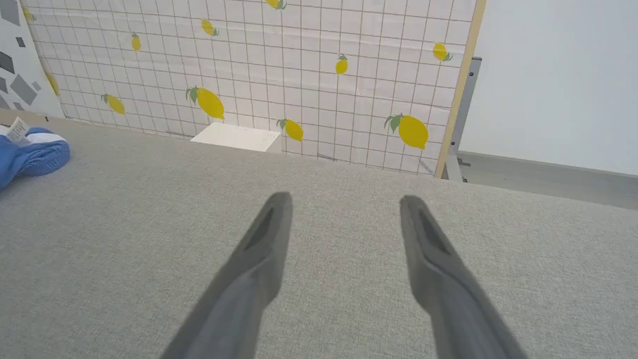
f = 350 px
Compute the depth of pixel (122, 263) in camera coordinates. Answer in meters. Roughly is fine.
0.30
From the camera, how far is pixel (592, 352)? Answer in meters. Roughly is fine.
0.24
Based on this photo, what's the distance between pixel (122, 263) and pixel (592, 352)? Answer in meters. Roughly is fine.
0.37
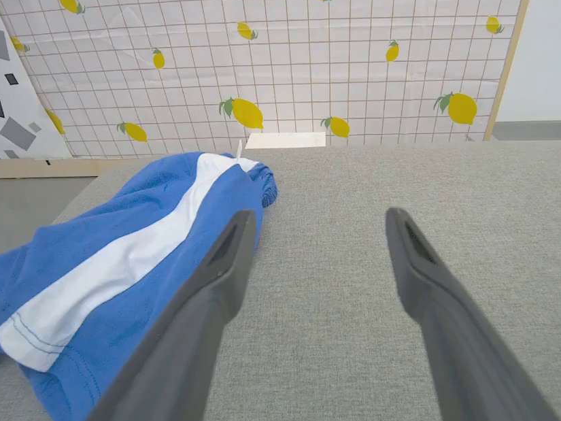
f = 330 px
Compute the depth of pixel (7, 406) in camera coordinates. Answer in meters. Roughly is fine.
0.22
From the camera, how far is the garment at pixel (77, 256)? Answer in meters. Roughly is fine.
0.24
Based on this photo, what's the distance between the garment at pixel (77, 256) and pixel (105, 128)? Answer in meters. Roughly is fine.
0.91
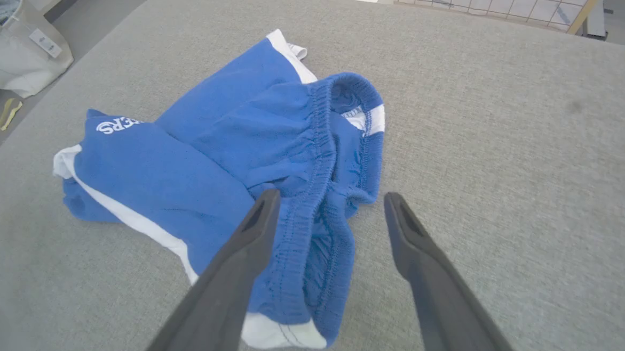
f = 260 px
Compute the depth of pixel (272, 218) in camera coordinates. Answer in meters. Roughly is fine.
0.10
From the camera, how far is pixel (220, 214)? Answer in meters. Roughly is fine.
0.18
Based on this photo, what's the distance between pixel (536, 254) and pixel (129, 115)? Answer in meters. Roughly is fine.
0.38
